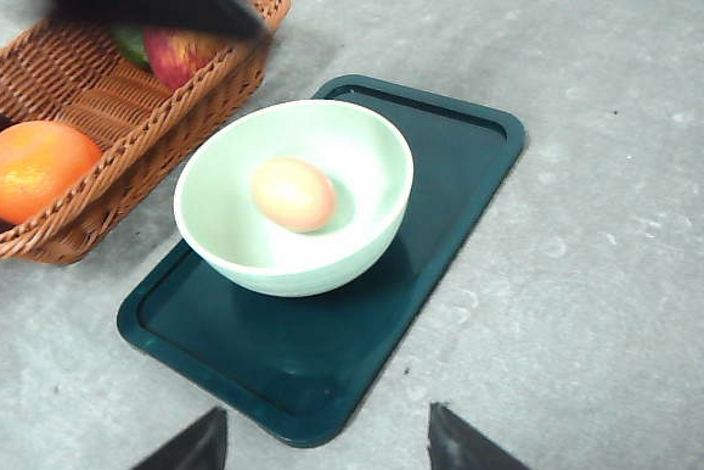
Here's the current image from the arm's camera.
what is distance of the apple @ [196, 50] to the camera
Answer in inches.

15.4 inches.

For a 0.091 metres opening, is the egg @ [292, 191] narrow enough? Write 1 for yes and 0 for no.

1

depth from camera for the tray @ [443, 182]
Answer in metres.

0.364 metres.

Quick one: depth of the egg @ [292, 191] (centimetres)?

32.8 centimetres.

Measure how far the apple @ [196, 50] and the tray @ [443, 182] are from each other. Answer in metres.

0.198 metres.

